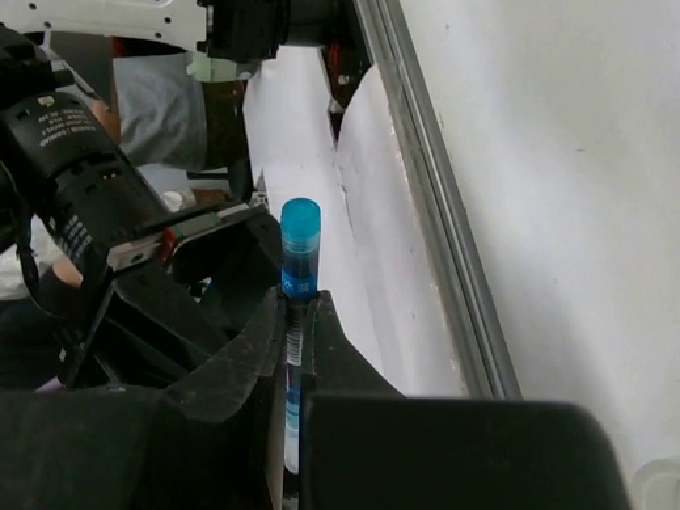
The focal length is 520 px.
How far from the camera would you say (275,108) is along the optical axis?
34.21 inches

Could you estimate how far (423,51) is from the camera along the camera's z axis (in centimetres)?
40.9

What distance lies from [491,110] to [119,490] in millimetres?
341

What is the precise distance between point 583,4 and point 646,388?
0.191 metres

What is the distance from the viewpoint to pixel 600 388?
0.888 ft

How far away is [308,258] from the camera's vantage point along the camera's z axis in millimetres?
120

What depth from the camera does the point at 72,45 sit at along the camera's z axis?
3.032 feet

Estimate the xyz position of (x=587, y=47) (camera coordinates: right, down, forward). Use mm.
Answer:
(125, -105, 259)

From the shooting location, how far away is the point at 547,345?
1.000 feet

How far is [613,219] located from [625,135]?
40mm

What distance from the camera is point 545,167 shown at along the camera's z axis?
0.294m

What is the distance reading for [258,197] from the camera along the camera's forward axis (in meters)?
1.000

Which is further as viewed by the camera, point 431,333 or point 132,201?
point 431,333

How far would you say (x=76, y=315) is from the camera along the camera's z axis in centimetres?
22.7

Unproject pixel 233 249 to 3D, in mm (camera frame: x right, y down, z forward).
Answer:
(-53, -3, 257)

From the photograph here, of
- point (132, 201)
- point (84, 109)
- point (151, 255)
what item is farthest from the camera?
point (84, 109)

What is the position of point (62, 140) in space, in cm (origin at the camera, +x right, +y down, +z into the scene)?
(-14.0, -5.7, 25.0)

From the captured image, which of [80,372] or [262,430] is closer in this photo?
[262,430]

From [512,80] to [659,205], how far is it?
0.123m

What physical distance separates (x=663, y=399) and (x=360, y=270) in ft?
1.154

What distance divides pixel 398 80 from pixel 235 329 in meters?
0.285

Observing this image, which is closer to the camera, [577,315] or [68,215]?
[68,215]

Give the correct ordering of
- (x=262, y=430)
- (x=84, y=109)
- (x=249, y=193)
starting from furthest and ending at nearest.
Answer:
1. (x=249, y=193)
2. (x=84, y=109)
3. (x=262, y=430)
